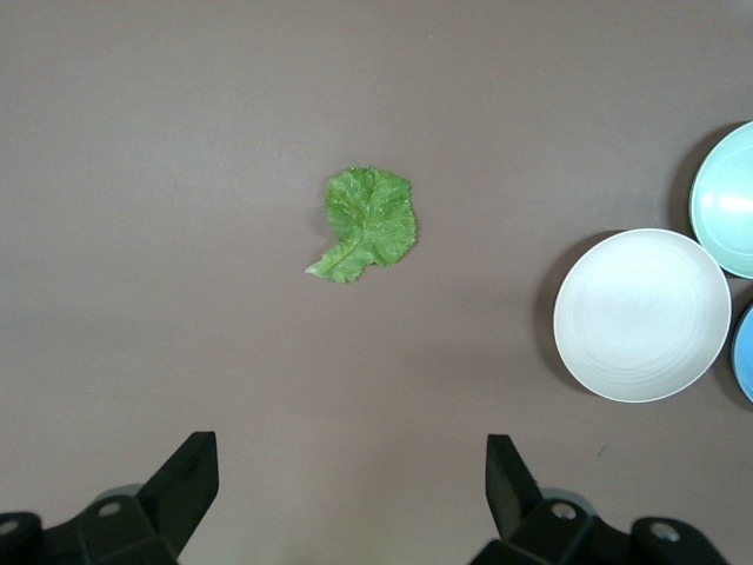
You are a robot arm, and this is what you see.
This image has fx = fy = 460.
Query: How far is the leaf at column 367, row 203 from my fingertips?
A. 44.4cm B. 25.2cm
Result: A
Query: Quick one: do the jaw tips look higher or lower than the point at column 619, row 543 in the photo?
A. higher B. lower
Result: A
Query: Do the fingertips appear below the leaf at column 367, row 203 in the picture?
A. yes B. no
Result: A
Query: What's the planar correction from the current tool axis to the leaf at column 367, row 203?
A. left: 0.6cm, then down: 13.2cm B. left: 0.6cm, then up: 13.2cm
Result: B
